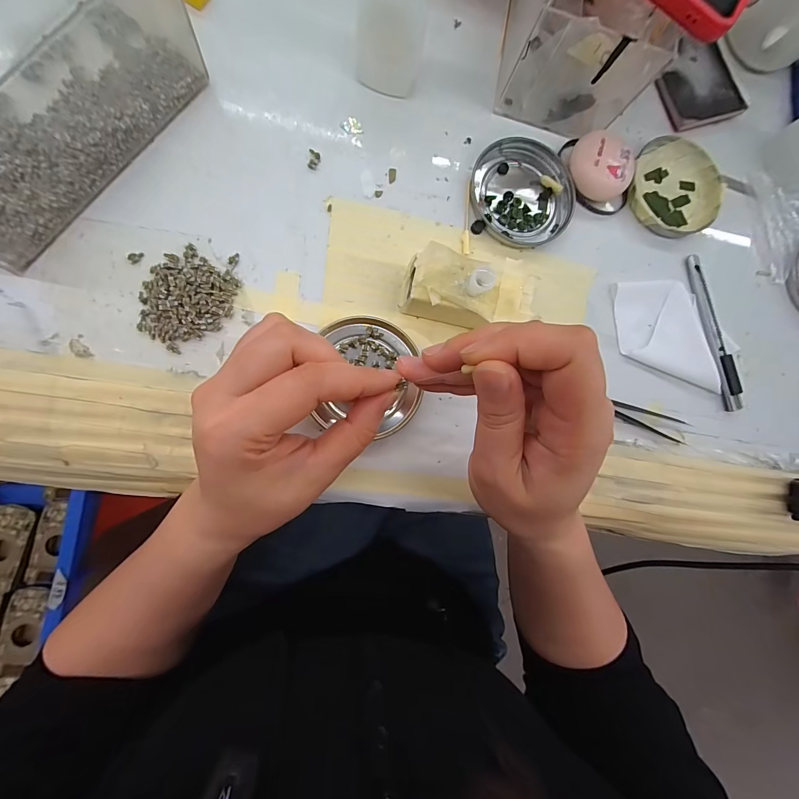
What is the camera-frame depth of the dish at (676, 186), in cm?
28.6
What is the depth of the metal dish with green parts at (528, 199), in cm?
26.6
